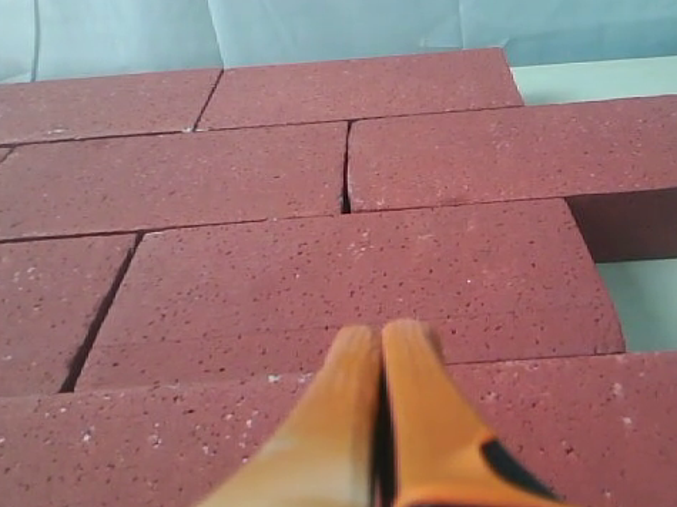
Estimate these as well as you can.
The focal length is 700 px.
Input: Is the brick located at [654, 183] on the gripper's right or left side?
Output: Right
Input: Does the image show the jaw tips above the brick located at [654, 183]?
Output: No
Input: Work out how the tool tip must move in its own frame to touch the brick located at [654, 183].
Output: Right 6.1 inches; down 2.6 inches; forward 10.8 inches
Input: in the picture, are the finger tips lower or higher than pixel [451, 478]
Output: Higher
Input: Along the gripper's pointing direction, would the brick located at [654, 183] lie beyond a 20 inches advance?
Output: No
